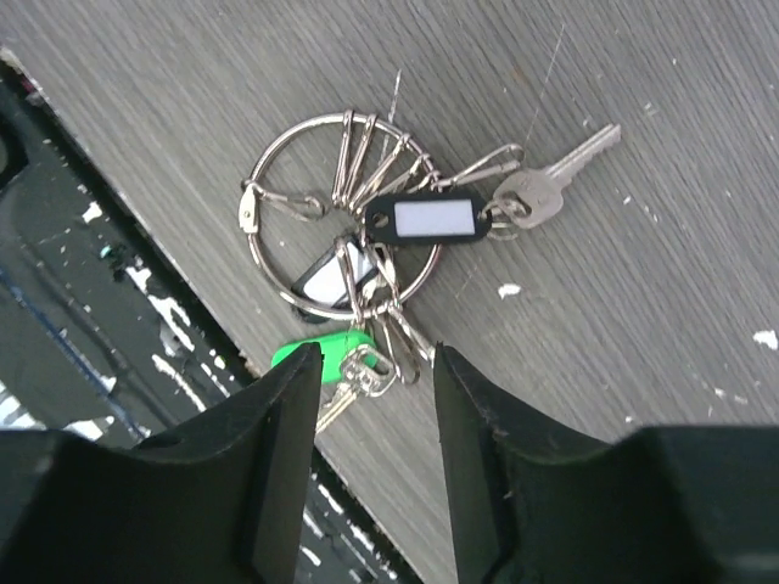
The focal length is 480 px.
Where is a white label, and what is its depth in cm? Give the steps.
Position in the image: (420, 218)
Opposite edges: (394, 219), (472, 217)
Size in the image = √((472 - 394)² + (219 - 217)²) = 78 px
Physical size ≈ 3.0 cm
Distance from the camera = focal length · physical size / size in the image = 480 · 3.0 / 78 = 18.5 cm
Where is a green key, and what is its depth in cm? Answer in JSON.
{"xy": [336, 343], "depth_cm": 21.0}
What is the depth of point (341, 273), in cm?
20.2
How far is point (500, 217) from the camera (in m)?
0.193
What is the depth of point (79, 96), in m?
0.198
